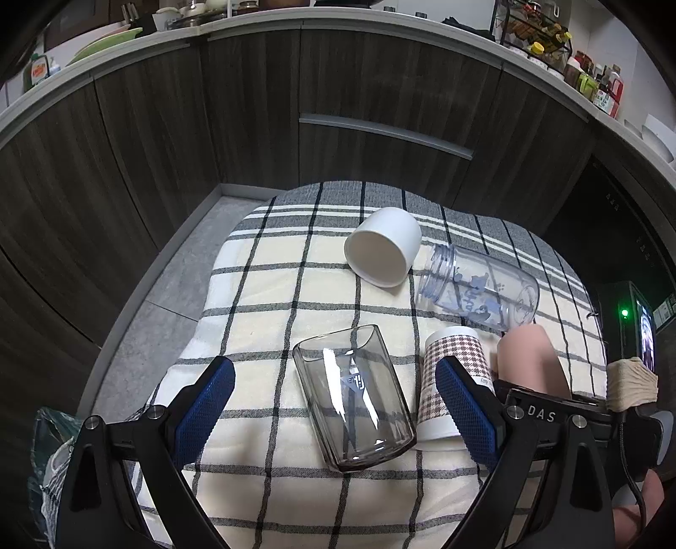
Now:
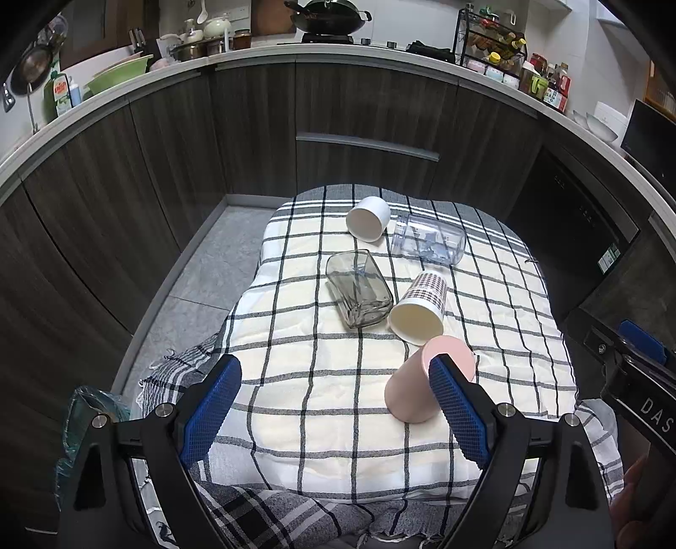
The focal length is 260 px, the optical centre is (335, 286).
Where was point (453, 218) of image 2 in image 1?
[504, 246]
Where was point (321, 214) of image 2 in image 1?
[309, 230]
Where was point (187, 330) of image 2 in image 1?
[161, 345]
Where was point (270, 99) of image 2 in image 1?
[269, 73]
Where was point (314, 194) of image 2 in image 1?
[303, 195]
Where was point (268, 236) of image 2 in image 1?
[219, 266]
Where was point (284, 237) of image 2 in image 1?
[242, 270]
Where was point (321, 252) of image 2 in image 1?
[297, 304]
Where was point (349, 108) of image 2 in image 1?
[365, 86]
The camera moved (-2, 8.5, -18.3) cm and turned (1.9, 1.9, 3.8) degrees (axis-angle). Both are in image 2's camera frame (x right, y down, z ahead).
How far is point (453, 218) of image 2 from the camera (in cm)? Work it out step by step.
Match in image 1: (504, 246)
Lens distortion: too large to triangulate
Depth by eye ≈ 52.7 cm
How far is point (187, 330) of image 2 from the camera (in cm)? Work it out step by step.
Match in image 1: (161, 345)
Lens distortion: too large to triangulate
Depth by eye ≈ 84.8 cm
